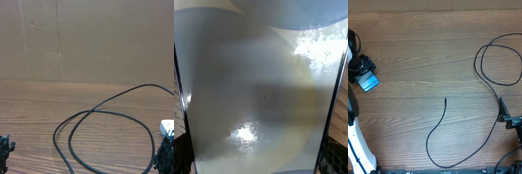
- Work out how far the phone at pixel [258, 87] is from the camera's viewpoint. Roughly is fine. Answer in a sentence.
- It's about 8 cm away.
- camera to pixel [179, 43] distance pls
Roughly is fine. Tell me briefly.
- Somewhere near 7 cm.
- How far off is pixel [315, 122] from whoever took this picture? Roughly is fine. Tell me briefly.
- 8 cm.
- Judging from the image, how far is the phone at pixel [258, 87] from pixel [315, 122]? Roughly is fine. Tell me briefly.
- About 4 cm apart.
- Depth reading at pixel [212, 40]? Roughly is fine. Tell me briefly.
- 7 cm.
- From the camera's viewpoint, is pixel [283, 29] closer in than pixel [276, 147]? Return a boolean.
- true
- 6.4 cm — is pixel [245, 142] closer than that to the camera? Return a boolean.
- false
